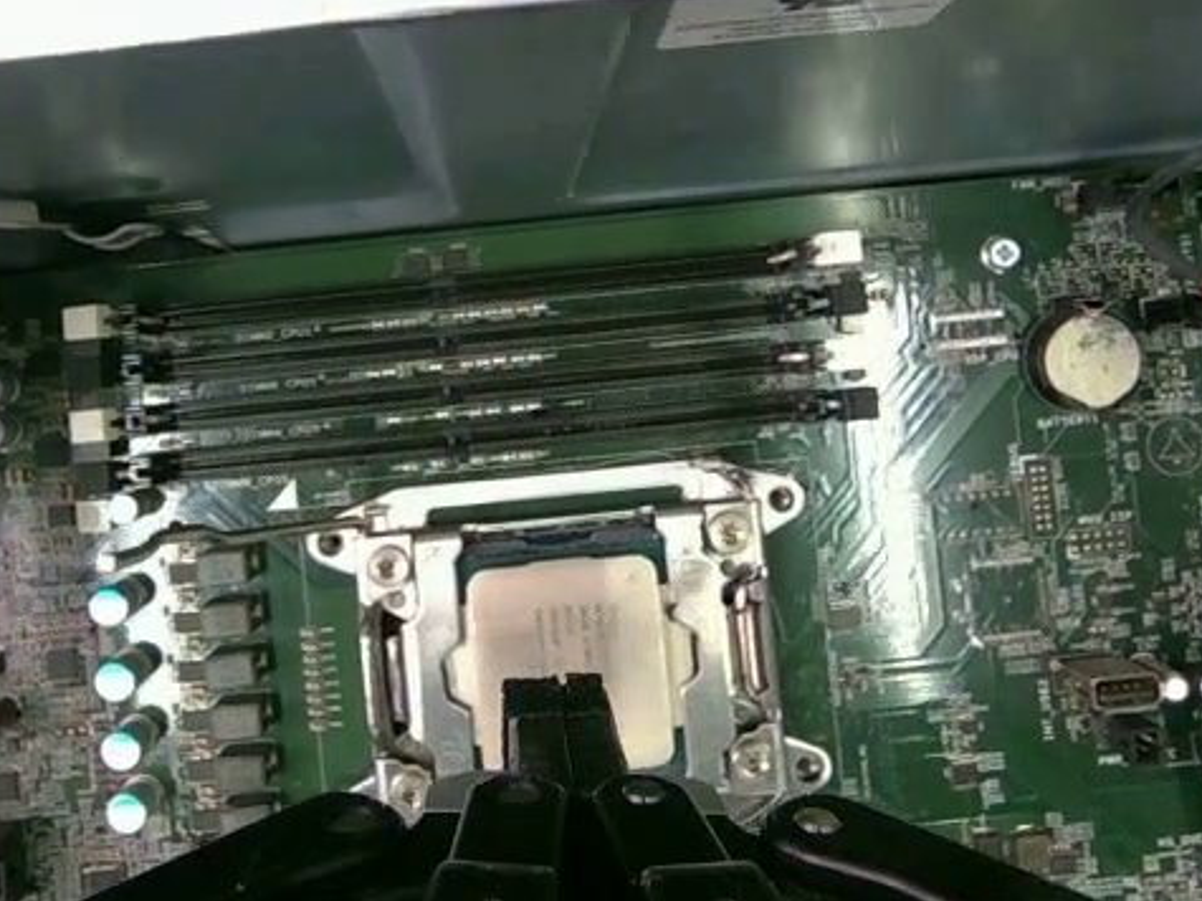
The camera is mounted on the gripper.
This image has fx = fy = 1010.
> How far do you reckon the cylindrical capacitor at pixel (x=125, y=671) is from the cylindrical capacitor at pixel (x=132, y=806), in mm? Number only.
27
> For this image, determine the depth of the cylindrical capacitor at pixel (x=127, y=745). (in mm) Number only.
199
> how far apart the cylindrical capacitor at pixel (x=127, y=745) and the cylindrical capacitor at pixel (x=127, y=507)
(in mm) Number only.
47
